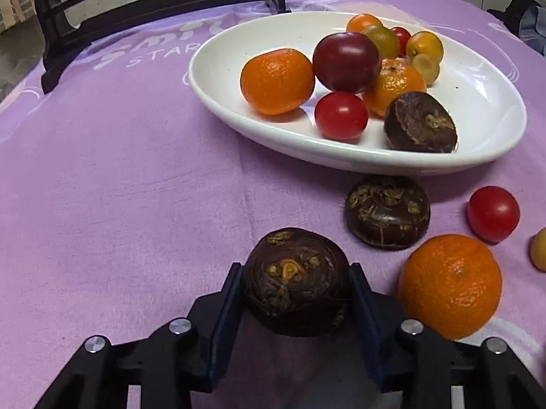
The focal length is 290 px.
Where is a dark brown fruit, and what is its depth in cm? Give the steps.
Pixel: (295, 276)
Endpoints: (241, 282), (349, 282)
Span in the image = 349 - 241 = 108 px
True span ≈ 4.1 cm
Depth = focal length · true span / span in the image = 290 · 4.1 / 108 = 11.0 cm
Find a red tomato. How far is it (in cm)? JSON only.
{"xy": [493, 210], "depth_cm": 12.3}
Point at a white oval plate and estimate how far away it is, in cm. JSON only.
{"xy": [485, 105], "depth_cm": 19.2}
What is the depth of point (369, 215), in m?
0.125
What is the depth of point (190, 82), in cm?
15.8
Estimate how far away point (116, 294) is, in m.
0.119
